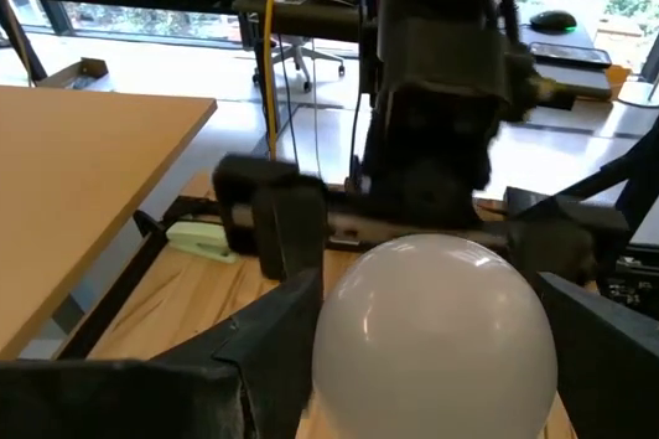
Is 0.012 m more than the distance from the fingertips to the lightbulb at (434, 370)? True or false?
=> False.
